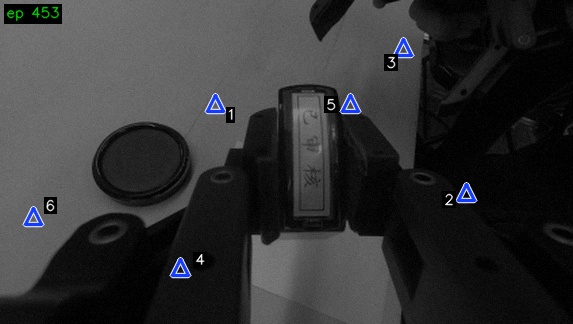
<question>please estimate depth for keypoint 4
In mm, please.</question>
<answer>52</answer>
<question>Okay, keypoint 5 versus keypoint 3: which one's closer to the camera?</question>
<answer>keypoint 5</answer>
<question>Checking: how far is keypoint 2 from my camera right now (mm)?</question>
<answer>258</answer>
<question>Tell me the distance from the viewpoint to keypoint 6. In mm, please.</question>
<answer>198</answer>
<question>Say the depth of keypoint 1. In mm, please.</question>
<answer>272</answer>
